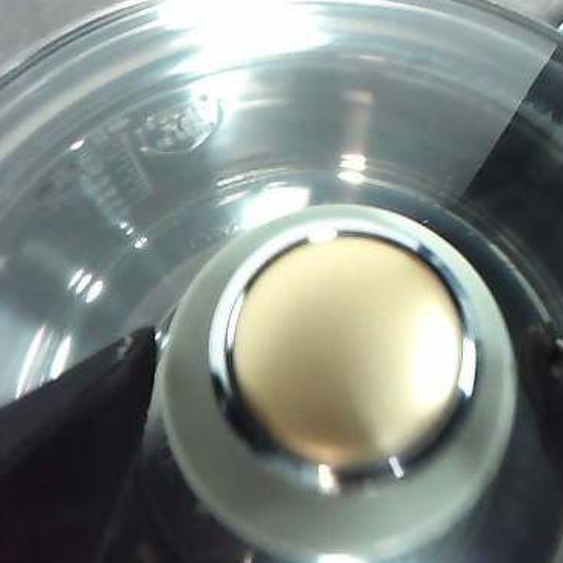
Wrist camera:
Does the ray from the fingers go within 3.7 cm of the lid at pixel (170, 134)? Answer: No.
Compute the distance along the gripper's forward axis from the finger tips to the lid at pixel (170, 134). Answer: 0.091 m.
